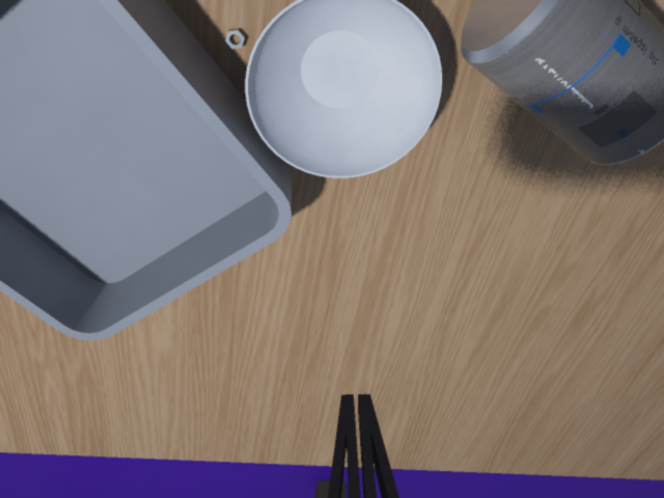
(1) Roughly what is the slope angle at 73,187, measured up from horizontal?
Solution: around 0°
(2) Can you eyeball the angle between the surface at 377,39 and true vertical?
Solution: around 52°
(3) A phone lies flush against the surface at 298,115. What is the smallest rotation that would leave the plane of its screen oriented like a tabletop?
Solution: around 41°
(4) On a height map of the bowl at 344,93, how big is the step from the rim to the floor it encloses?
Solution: around 34 millimetres
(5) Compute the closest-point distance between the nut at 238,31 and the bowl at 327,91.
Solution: around 21 millimetres
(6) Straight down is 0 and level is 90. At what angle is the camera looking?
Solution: around 38°
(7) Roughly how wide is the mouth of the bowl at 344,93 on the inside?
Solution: around 106 millimetres
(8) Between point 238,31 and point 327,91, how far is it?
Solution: around 63 millimetres
